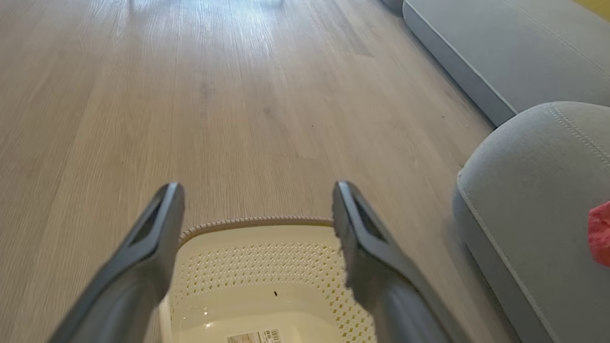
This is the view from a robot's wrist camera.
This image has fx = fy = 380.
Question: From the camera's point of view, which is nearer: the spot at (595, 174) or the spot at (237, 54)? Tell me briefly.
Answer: I'd say the spot at (595, 174).

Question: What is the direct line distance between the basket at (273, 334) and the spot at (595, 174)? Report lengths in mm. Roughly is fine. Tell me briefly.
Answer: Approximately 517 millimetres.

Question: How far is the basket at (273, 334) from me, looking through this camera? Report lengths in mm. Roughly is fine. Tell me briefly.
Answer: 567 millimetres or so.

